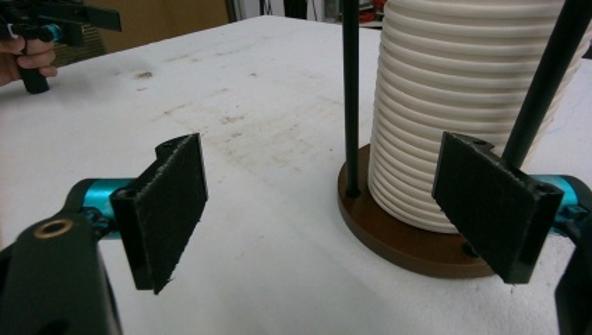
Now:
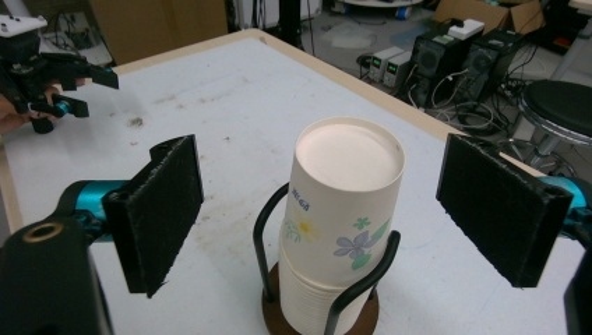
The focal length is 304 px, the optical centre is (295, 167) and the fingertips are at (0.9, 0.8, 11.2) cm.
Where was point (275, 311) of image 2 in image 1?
[365, 205]
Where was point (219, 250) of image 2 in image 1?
[261, 161]
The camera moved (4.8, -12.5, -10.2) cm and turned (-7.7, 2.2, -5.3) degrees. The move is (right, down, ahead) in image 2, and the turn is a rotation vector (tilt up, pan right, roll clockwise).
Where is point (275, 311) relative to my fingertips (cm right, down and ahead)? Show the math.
Match in image 1: (365, 205)
Lens distortion: small
Without the rotation = (365, 205) rotated by (7.7, -2.2, 5.3) degrees = (350, 170)
Shift in y = 170 − 311 = -141 px
Pixels from centre = 170 − 167 = 3 px
Depth = (focal length × move down − pixels from centre × move ahead) / shift = (304 × (-12.5) − 3 × (-10.2)) / (-141) = (-3800 − (-30.6)) / (-141) = -3769.4 / (-141) = 26.7 cm
Right of the camera = (x − centre x) × depth / focal length = (275 − 295) × 26.7 / 304 = -1.8 cm
Down from the camera = (y − centre y) × depth / focal length = (311 − 167) × 26.7 / 304 = 12.6 cm
Offset = (right, down, depth) − fingertips = (-1.8, 12.6, 26.7) − (0.9, 0.8, 11.2) = (-2.7, 11.8, 15.5) cm
Between the fingers? no
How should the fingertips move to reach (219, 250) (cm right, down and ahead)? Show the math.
Match in image 1: (261, 161)
Lens distortion: small
Without the rotation = (261, 161) rotated by (7.7, -2.2, 5.3) degrees = (251, 116)
Shift in y = 116 − 250 = -134 px
Pixels from centre = 116 − 167 = -51 px
Depth = (focal length × move down − pixels from centre × move ahead) / shift = (304 × (-12.5) − (-51) × (-10.2)) / (-134) = (-3800 − 520.2) / (-134) = -4320.2 / (-134) = 32.2 cm
Right of the camera = (x − centre x) × depth / focal length = (219 − 295) × 32.2 / 304 = -8.1 cm
Down from the camera = (y − centre y) × depth / focal length = (250 − 167) × 32.2 / 304 = 8.8 cm
Offset = (right, down, depth) − fingertips = (-8.1, 8.8, 32.2) − (0.9, 0.8, 11.2) = (-9.0, 8.0, 21.0) cm
Between the fingers? no
